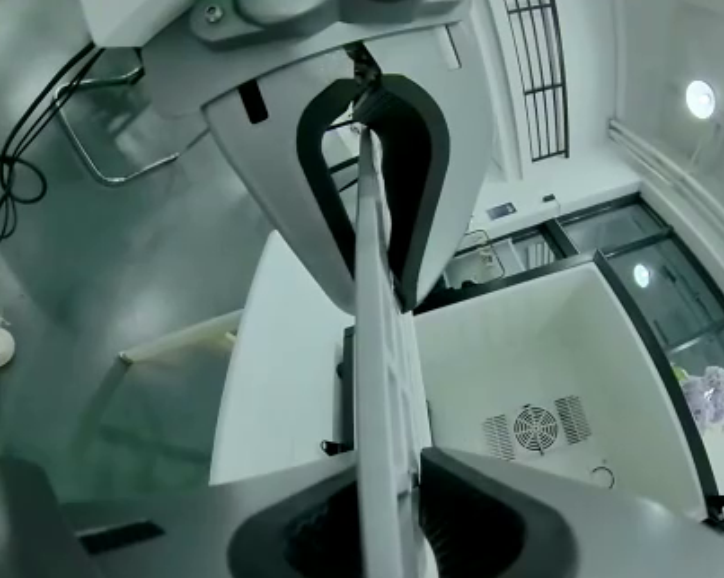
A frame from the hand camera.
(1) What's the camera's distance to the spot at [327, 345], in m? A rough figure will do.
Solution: 0.45 meters from the camera.
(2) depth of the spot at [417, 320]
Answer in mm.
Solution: Around 427 millimeters.
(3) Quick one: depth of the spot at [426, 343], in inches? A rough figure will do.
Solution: I'd say 18 inches.
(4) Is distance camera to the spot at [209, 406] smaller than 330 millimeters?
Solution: No
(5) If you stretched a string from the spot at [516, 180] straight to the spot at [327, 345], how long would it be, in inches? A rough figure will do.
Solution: About 204 inches.
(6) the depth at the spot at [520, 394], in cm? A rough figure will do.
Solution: Its depth is about 44 centimeters.
